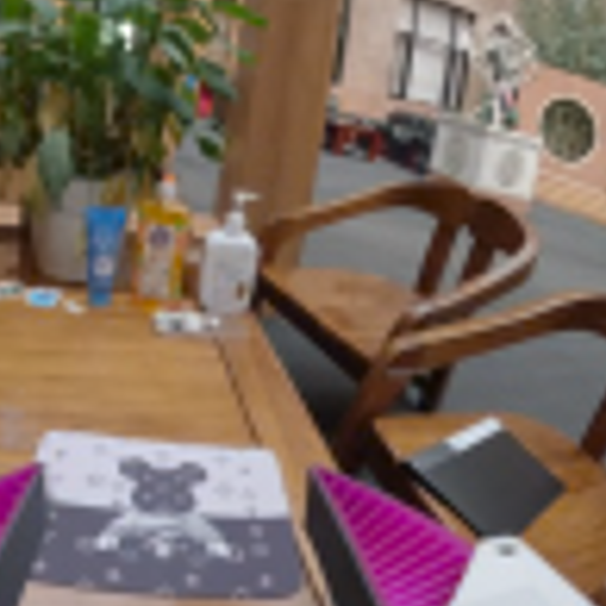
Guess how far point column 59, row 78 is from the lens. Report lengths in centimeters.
106.4 cm
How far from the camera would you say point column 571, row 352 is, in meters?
2.751 m
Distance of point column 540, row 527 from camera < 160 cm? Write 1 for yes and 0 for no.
1
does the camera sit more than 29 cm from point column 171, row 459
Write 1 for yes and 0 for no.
1
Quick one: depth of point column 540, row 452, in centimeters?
103.1 cm
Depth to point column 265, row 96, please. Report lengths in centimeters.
184.8 cm
